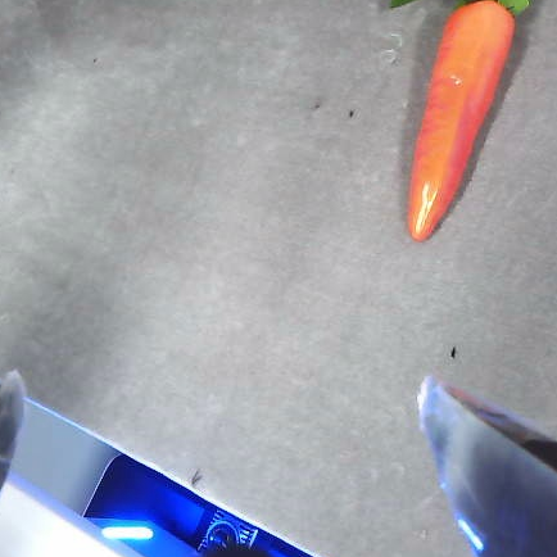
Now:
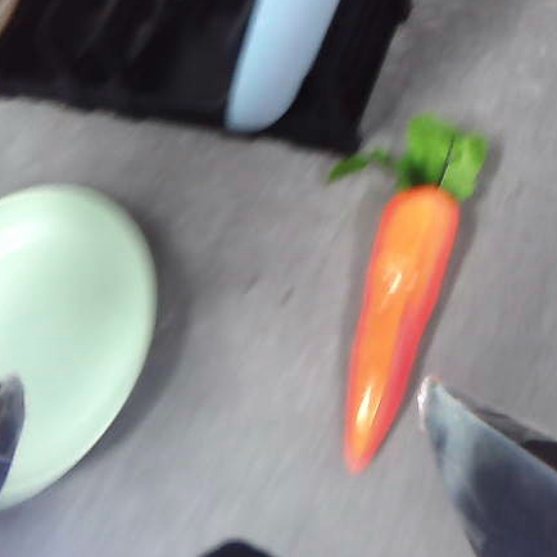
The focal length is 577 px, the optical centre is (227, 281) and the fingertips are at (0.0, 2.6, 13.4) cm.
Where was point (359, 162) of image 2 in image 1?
out of view
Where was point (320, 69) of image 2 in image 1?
out of view
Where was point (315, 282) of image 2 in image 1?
[376, 102]
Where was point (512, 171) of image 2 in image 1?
out of view
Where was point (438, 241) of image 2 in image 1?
[496, 47]
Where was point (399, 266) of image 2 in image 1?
[460, 70]
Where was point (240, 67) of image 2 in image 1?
out of view
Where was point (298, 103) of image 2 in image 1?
out of view
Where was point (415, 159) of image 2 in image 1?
out of view
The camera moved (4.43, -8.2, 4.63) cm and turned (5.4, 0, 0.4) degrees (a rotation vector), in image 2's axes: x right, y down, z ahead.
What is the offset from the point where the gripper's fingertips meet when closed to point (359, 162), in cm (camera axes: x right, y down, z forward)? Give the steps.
In image 1: out of view, so can't triangulate
Depth by eye ≈ 33.5 cm
Right of the camera = (x - centre x) · depth / focal length = (359 - 227) · 33.5 / 577 = 7.7 cm
Down from the camera = (y - centre y) · depth / focal length = (162 - 281) · 33.5 / 577 = -6.9 cm
From the fingertips = (right, down, depth) - fingertips = (7.7, -6.9, 33.5) - (0.0, 2.6, 13.4) = (7.7, -9.5, 20.1) cm
Between the fingers? no
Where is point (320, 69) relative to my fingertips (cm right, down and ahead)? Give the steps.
In image 1: out of view, so can't triangulate
Depth by eye ≈ 29.6 cm
Right of the camera = (x - centre x) · depth / focal length = (320 - 227) · 29.6 / 577 = 4.8 cm
Down from the camera = (y - centre y) · depth / focal length = (69 - 281) · 29.6 / 577 = -10.9 cm
From the fingertips = (right, down, depth) - fingertips = (4.8, -10.9, 29.6) - (0.0, 2.6, 13.4) = (4.8, -13.5, 16.2) cm
Between the fingers? no
